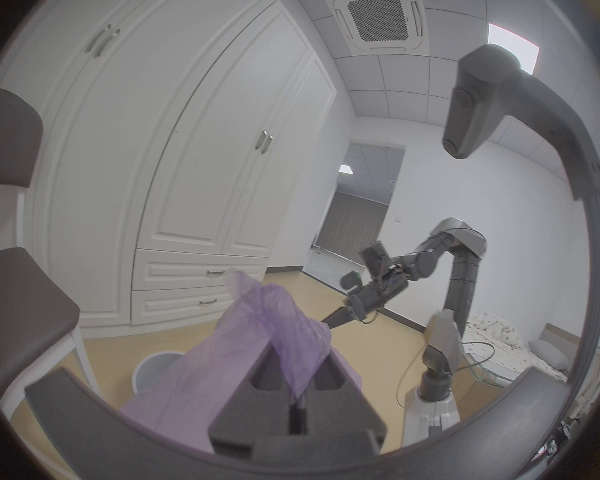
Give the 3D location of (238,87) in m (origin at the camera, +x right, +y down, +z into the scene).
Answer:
(-0.254, -0.633, 0.536)

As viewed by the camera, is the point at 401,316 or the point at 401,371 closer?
the point at 401,371

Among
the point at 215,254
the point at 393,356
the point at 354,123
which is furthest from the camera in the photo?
the point at 354,123

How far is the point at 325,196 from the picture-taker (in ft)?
8.82

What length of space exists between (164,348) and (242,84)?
3.975 ft

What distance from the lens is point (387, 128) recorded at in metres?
2.28

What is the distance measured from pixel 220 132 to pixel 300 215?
5.775ft

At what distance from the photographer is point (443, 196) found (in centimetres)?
183.8

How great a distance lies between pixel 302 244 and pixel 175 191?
2.20 m

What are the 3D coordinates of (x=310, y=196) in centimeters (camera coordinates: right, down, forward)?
(14.5, -60.6, 233.3)

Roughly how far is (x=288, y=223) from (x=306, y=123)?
1342 mm

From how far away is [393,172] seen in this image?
155.63 inches

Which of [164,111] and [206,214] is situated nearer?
[164,111]

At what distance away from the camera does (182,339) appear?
0.68 meters

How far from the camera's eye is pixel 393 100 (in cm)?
185.3

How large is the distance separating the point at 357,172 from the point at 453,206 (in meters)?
3.58

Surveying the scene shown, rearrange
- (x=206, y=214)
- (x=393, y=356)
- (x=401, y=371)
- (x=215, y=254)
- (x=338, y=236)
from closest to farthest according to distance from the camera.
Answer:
(x=206, y=214) → (x=215, y=254) → (x=401, y=371) → (x=393, y=356) → (x=338, y=236)

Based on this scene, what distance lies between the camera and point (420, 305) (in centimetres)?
185.7

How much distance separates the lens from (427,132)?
1933 millimetres

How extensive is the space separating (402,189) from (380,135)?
1009mm

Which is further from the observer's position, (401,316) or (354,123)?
(354,123)

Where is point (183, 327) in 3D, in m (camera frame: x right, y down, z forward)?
(-0.626, 0.474, 0.750)

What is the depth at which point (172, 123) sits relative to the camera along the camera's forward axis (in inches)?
16.53
